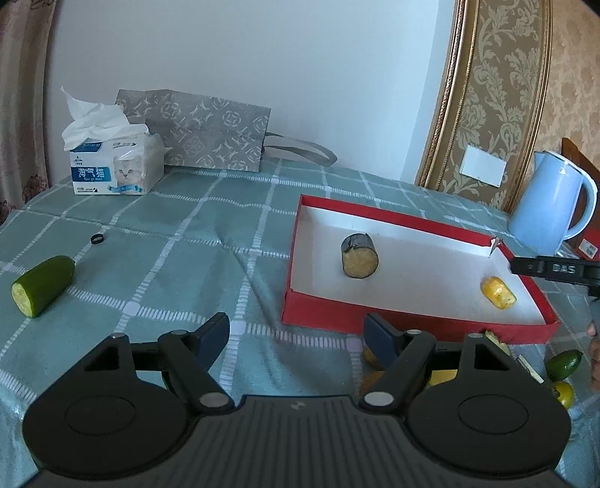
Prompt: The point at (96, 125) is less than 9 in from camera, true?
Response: No.

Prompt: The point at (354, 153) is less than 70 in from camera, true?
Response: Yes.

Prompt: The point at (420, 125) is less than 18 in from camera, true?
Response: No.

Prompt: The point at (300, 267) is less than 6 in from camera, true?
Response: No.

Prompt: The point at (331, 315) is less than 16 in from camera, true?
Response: Yes.

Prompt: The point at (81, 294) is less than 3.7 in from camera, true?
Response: No.

